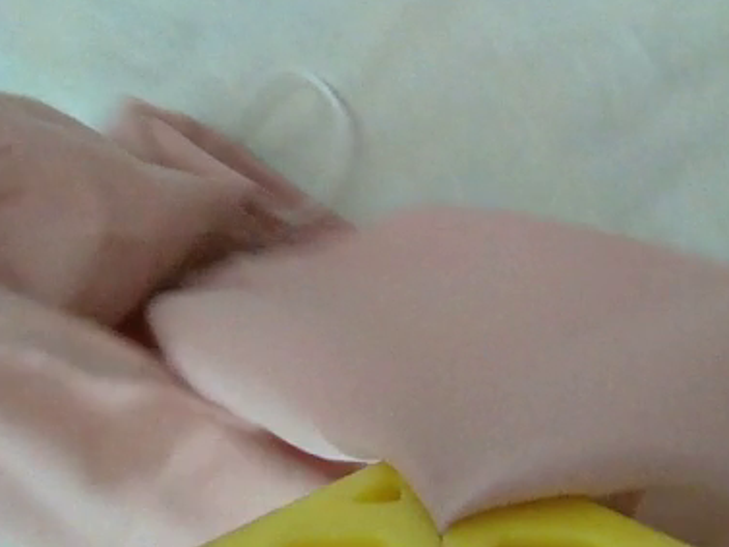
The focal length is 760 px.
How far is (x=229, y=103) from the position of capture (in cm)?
48.4

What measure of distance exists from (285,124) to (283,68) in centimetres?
3.7

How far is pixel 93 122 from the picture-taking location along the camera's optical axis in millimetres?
578

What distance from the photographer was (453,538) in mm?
71

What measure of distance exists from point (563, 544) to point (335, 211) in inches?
13.79

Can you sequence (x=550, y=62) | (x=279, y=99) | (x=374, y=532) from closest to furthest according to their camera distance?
(x=374, y=532)
(x=550, y=62)
(x=279, y=99)

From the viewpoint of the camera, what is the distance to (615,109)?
1.056 ft

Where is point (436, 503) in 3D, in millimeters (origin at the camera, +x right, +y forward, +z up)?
(7, 77, -23)

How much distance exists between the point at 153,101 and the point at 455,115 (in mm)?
253

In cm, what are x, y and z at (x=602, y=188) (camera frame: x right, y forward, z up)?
(10.3, 32.1, 3.7)

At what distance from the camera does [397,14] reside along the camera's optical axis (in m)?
0.409

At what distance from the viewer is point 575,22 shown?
34.0 centimetres

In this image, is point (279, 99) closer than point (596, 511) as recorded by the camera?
No

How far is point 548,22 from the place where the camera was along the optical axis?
349 millimetres

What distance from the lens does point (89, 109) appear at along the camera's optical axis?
1.921 feet

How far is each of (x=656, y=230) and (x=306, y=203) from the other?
0.191m

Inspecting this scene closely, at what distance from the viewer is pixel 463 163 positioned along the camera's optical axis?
36.8 cm

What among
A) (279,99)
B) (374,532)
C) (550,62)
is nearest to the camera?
(374,532)

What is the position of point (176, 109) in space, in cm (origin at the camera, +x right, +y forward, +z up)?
(-12.6, 51.7, 11.2)

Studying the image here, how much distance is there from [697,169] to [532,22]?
0.112 m

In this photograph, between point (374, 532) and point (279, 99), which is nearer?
point (374, 532)

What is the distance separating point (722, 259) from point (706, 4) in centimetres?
11.0
